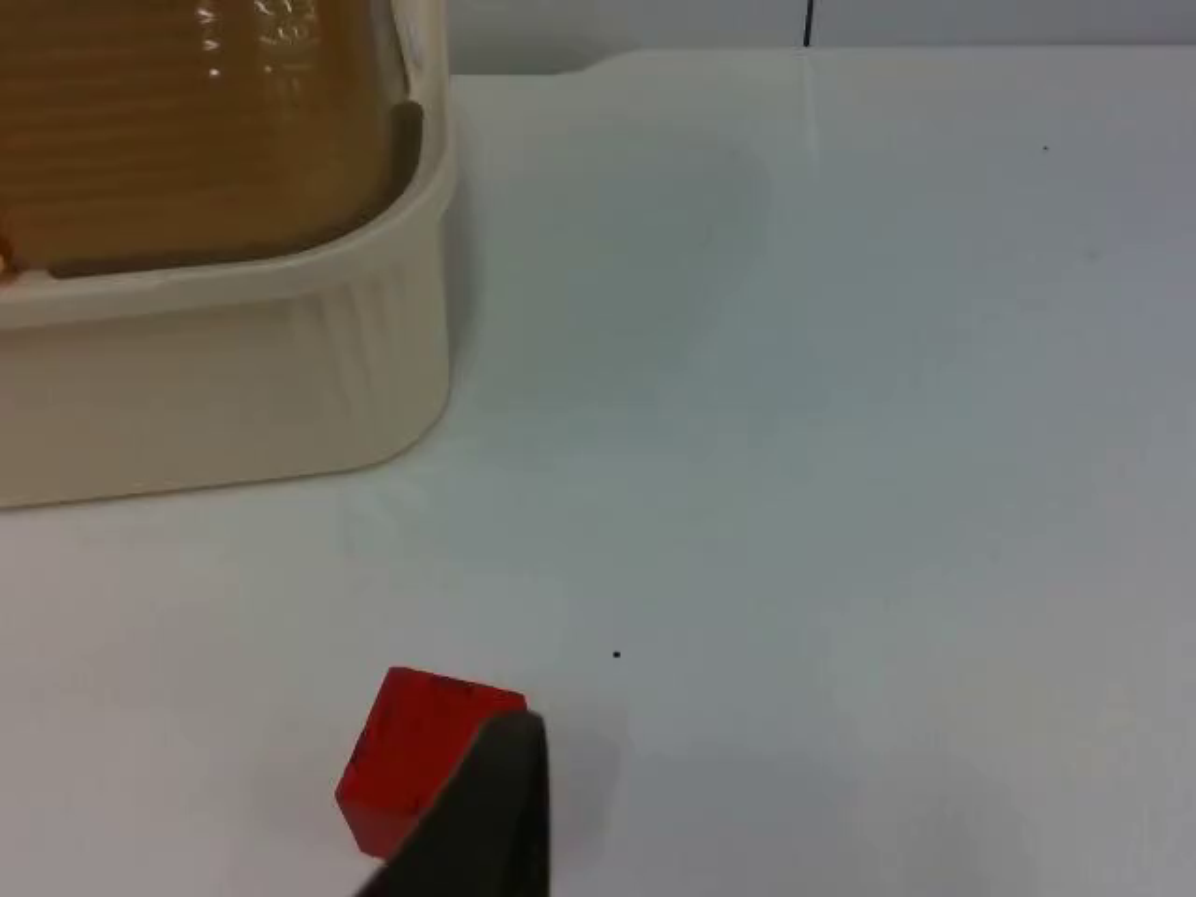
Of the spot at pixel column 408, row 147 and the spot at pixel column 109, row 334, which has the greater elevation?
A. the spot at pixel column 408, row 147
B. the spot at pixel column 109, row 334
A
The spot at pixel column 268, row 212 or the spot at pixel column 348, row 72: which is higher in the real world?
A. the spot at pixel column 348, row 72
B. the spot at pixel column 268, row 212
A
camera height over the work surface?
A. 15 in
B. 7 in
A
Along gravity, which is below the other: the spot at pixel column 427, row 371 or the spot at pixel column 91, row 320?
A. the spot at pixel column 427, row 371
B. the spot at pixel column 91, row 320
A
